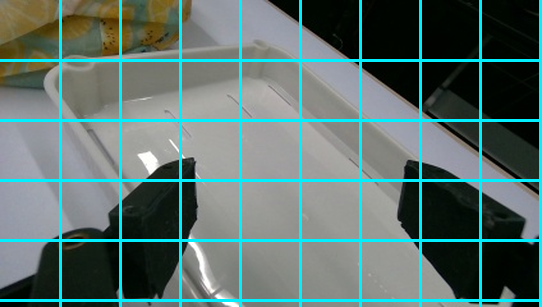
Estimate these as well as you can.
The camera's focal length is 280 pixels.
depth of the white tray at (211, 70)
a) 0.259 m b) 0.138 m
a
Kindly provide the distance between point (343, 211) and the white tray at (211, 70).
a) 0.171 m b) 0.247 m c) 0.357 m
a
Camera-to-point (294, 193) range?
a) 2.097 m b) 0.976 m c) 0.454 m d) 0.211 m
d
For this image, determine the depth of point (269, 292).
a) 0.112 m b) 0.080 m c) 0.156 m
c
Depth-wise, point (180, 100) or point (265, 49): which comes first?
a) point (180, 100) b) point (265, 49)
a
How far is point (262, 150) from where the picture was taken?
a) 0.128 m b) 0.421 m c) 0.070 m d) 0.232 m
d
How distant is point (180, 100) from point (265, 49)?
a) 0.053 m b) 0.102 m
b
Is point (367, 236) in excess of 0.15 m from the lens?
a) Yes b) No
a
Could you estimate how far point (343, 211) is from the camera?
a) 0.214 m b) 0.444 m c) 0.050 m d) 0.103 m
a
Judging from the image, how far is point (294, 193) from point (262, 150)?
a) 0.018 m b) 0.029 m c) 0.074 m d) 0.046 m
d
